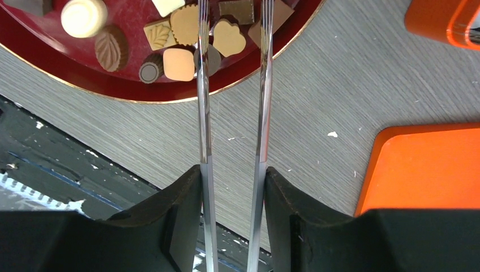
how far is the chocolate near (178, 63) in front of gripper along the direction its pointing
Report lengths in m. 0.099 metres
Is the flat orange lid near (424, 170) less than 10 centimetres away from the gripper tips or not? nope
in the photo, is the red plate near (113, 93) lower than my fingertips nope
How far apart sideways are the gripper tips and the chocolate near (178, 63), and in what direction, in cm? left by 4.6 centimetres
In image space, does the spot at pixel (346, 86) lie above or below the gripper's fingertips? above
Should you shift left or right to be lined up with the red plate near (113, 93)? left
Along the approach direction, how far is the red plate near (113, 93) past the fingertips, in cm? 8.4 centimetres
